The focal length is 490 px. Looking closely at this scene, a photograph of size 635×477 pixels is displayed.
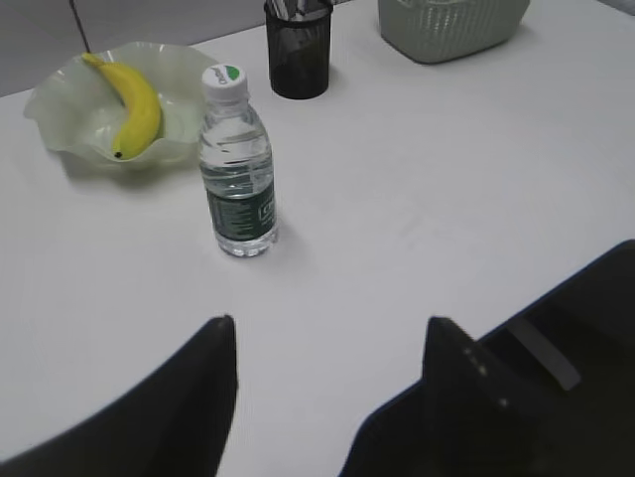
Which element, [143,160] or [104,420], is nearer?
[104,420]

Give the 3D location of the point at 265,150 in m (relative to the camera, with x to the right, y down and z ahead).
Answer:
(-0.041, -0.054, 0.380)

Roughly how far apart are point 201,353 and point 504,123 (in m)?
0.57

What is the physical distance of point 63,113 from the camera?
54.7 cm

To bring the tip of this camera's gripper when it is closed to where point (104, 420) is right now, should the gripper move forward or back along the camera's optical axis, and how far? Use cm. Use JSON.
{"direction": "back", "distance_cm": 4.5}

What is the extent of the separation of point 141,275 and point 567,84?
1.885ft

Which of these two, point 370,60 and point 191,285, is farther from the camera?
point 370,60

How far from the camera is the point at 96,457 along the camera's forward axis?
6.4 cm

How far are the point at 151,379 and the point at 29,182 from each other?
50.7 cm

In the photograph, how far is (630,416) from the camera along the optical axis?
108.0 cm

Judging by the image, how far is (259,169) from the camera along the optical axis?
381mm

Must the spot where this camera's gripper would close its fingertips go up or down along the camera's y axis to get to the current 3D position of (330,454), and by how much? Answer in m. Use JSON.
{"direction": "down", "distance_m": 0.124}

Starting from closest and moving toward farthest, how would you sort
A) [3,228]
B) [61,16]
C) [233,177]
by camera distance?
1. [233,177]
2. [3,228]
3. [61,16]

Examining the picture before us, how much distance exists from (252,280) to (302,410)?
12.3cm

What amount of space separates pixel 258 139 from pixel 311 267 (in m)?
0.13

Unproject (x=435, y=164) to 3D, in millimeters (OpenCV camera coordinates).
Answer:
(129, -61, 538)

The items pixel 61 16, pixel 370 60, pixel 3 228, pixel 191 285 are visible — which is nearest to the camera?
pixel 191 285

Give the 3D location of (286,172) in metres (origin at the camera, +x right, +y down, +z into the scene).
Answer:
(-0.034, -0.052, 0.527)

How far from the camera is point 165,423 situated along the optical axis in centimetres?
7.4

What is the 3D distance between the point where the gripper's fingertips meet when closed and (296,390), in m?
0.26

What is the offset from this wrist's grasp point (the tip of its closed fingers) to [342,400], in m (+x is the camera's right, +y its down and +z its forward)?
(0.016, 0.097, 0.239)

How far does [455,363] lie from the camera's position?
0.310 feet

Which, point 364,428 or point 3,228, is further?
point 3,228

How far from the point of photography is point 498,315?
41.0 centimetres

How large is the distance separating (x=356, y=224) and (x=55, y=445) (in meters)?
0.42

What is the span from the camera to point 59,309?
40.8 centimetres

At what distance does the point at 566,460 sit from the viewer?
0.06 metres
